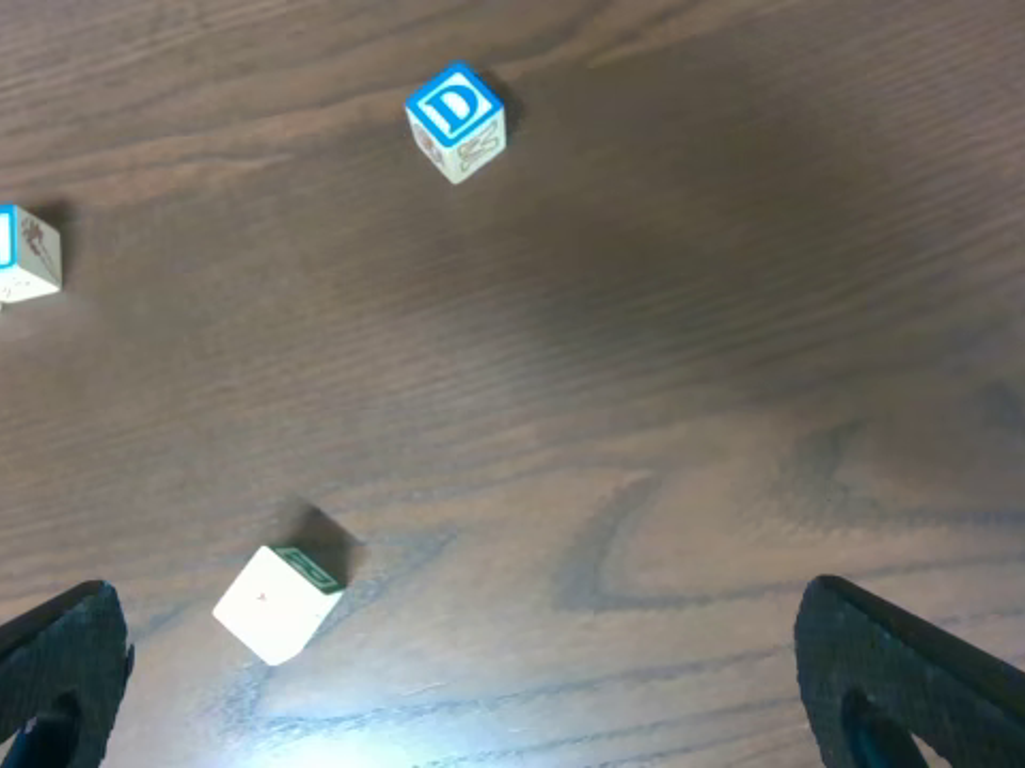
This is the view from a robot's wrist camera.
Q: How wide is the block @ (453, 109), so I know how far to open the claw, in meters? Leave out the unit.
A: 0.034
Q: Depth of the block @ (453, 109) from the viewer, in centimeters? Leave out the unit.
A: 27.6
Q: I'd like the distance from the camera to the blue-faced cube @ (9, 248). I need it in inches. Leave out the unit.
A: 11.2
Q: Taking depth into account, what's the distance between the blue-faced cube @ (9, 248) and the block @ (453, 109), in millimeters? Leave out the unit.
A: 192
